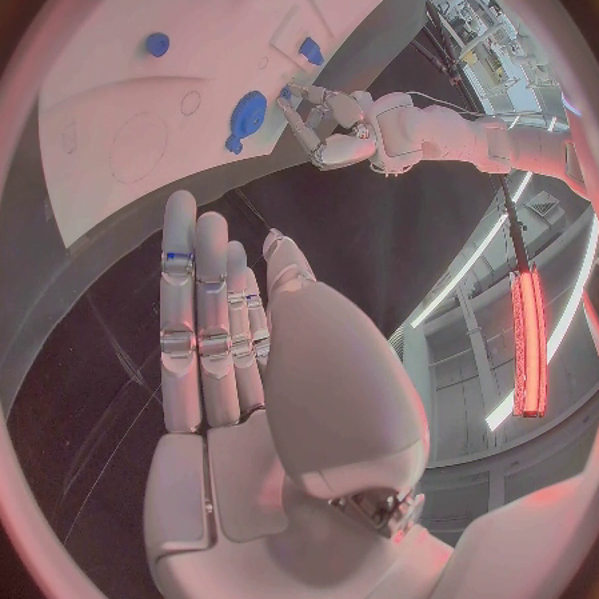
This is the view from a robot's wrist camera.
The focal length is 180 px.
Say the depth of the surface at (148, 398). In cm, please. The camera is 49.5cm from the surface at (148, 398).
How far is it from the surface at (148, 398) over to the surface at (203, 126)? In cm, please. It's about 72.3cm.
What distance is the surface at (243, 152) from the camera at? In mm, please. Close to 274mm.
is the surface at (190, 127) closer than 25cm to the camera Yep
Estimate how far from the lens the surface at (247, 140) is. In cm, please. It's about 25.8cm away.
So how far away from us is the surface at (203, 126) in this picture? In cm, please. About 15.8cm.
